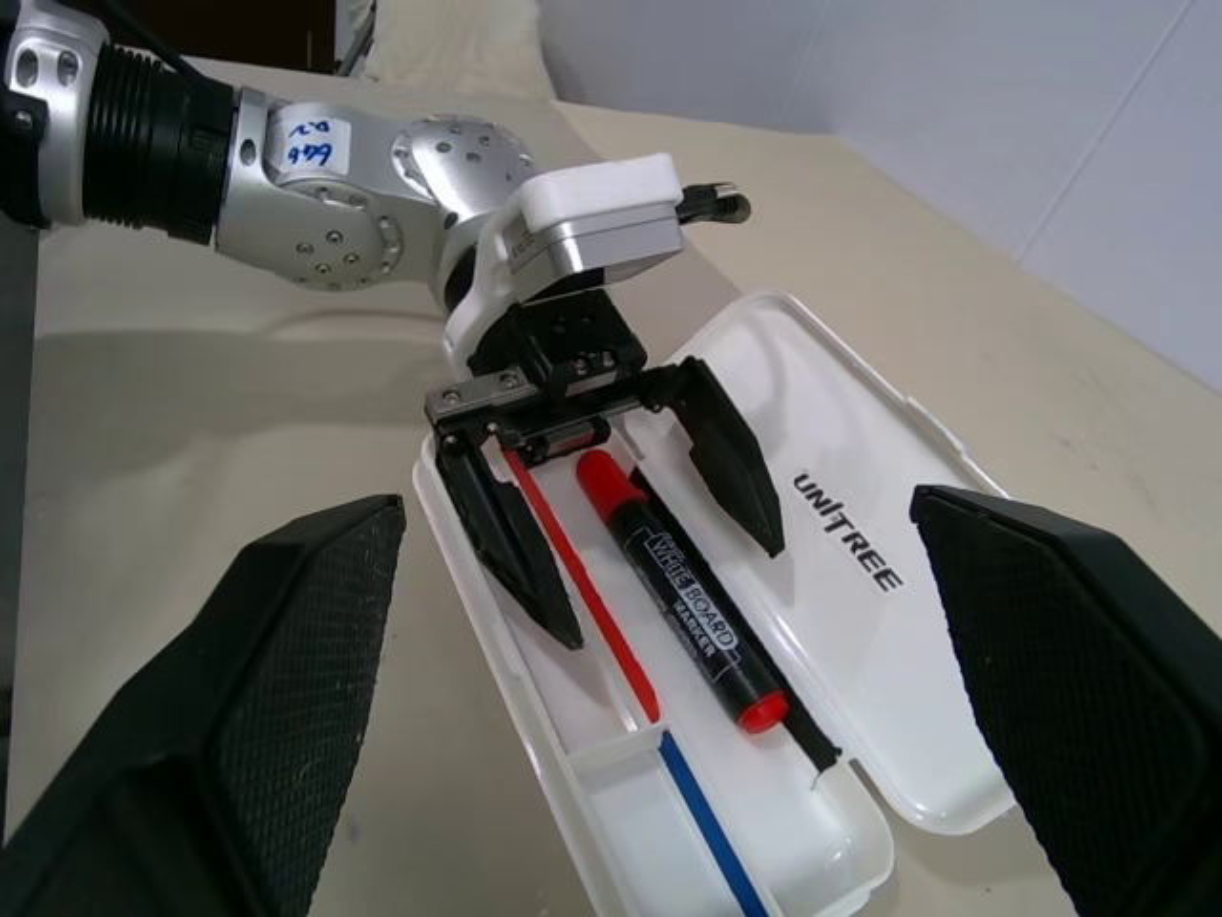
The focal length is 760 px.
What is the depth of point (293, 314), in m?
0.348
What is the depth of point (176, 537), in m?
0.244
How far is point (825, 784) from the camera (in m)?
0.237
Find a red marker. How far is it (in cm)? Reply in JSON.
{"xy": [753, 698], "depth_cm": 23.9}
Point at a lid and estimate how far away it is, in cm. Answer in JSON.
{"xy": [846, 610], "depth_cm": 26.6}
